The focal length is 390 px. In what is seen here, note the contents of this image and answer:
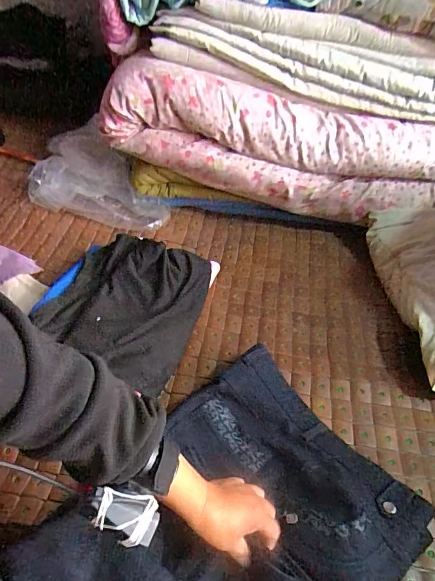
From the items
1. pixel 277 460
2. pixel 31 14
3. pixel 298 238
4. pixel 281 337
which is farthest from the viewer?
pixel 31 14

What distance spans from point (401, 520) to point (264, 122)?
689 mm

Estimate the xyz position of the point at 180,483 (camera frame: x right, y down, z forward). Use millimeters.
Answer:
(-37, 187, 353)

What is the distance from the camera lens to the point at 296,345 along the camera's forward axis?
0.695 meters

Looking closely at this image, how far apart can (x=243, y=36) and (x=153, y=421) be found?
727mm

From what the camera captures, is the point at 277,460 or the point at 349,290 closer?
the point at 277,460

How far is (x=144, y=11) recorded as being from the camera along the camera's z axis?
0.761 metres

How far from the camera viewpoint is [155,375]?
0.604 m

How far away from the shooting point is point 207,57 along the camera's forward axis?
2.553 feet

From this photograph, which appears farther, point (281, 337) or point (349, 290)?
point (349, 290)

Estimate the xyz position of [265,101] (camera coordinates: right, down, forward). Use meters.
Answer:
(0.088, -0.351, 0.793)

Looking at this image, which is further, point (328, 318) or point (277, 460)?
point (328, 318)

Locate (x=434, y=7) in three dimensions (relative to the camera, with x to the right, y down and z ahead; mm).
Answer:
(356, -458, 718)

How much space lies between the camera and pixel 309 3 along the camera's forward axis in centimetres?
78.4

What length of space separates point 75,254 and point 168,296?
25.9 cm

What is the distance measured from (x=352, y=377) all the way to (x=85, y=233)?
61.4 centimetres

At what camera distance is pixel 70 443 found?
1.008 ft

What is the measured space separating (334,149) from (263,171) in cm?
14.2

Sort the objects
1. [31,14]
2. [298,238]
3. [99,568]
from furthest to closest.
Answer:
[31,14], [298,238], [99,568]

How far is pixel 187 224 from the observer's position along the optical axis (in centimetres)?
94.3

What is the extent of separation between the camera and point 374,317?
29.99 inches

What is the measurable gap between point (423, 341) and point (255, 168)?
18.26 inches

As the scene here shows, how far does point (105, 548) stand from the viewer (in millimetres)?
389
